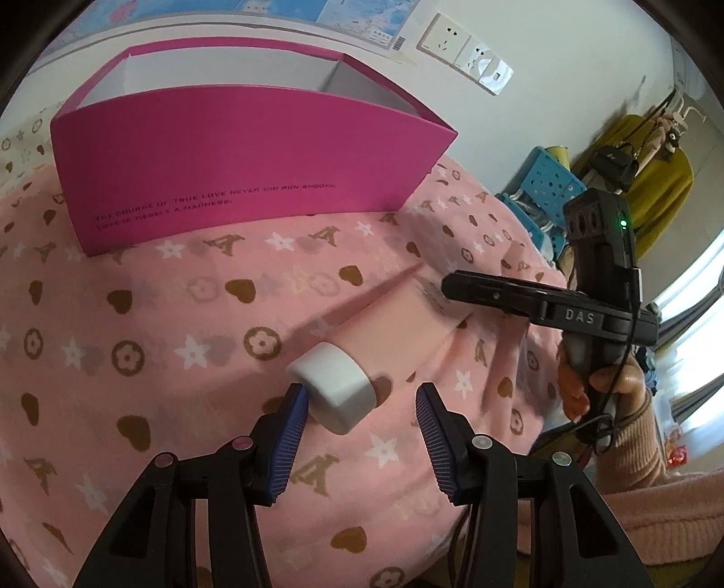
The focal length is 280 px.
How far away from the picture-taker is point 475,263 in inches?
11.05

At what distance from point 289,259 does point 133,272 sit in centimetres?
10.8

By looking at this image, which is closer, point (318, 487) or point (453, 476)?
point (453, 476)

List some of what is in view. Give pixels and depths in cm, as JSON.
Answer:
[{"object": "white cap", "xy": [335, 389], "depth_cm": 11.6}, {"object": "pale pink tube", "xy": [398, 312], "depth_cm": 16.5}, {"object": "pink patterned cloth", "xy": [181, 344], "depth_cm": 12.5}, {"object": "blue basket", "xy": [548, 181], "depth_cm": 64.4}, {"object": "open-topped magenta box", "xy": [249, 168], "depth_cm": 14.3}]

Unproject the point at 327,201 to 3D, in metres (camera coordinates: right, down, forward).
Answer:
(-0.029, -0.094, 0.212)

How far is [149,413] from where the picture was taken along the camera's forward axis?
100mm

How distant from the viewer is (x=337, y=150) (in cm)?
16.5

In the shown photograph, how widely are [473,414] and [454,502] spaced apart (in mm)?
127

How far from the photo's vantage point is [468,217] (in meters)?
0.338

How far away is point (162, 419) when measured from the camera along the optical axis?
102 mm

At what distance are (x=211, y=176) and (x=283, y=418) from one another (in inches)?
5.56

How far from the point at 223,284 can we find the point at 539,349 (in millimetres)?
292

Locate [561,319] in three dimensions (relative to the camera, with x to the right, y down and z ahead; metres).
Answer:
(0.116, 0.001, 0.133)

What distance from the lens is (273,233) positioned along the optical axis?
19.0 centimetres

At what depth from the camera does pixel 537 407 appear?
0.686 feet

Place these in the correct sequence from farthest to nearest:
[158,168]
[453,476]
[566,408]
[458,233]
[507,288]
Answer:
1. [458,233]
2. [566,408]
3. [507,288]
4. [158,168]
5. [453,476]

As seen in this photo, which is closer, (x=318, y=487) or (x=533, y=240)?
(x=318, y=487)

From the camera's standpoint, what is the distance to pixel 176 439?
100 millimetres
